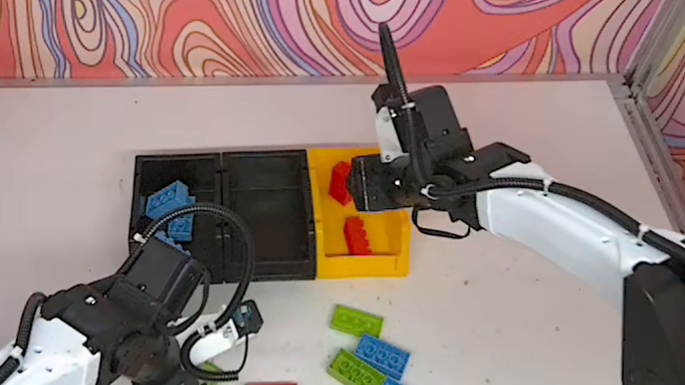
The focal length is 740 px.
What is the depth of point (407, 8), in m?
1.188
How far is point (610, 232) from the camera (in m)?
0.568
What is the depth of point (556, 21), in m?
1.210
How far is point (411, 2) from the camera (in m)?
1.181
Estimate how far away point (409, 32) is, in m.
1.223
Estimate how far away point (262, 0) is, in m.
1.174
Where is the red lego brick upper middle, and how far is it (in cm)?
(356, 235), 101.6 cm
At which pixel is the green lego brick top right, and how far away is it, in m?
(368, 326), 0.948 m
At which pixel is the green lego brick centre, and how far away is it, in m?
(351, 371), 0.894 m
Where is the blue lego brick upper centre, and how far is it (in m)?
(394, 360), 0.908 m
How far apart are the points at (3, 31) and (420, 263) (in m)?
0.752
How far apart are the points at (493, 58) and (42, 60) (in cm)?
77.2
